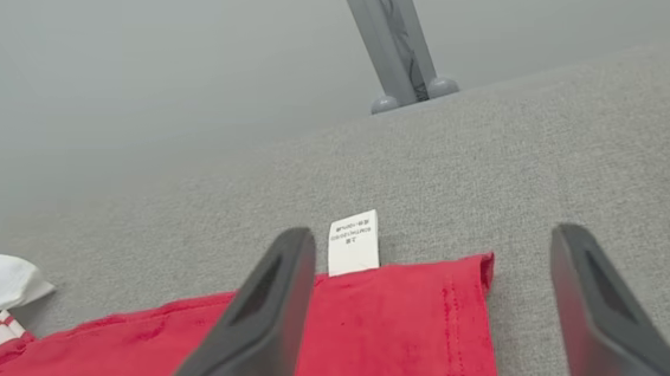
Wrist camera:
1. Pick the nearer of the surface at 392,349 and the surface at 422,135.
surface at 392,349
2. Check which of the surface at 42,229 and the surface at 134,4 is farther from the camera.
surface at 134,4
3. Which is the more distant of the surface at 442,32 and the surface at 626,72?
surface at 442,32
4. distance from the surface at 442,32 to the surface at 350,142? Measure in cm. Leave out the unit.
33.6
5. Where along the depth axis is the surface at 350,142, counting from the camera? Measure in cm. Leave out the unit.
42.3
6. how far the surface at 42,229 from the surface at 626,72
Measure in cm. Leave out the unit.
46.0
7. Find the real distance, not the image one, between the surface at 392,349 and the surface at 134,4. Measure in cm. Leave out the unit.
61.6
